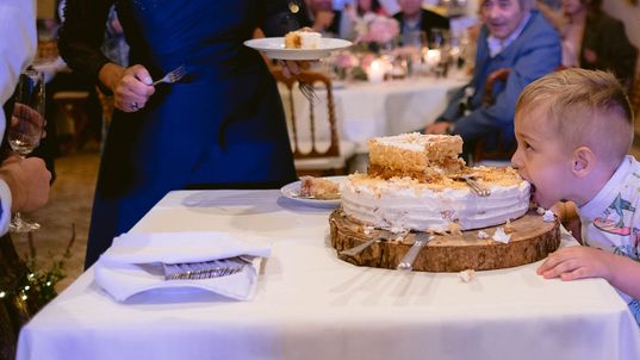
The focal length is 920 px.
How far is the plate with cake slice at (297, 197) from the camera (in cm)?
219.7
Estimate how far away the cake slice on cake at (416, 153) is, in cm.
181.2
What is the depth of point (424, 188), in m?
1.74
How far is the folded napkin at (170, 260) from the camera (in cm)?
159.5
